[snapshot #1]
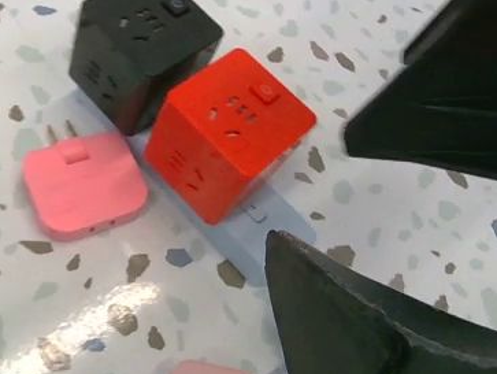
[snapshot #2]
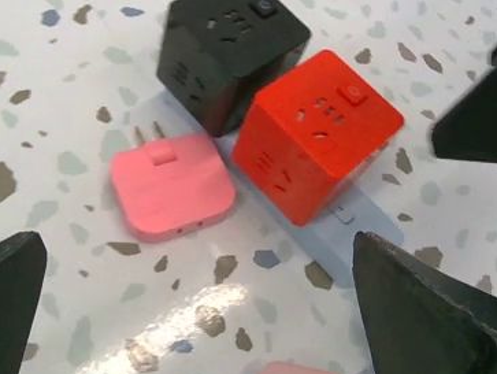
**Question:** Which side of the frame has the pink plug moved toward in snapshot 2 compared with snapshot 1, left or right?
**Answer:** Right

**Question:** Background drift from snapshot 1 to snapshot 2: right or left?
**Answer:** Right

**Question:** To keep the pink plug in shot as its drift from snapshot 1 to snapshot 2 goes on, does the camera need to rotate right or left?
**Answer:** Right

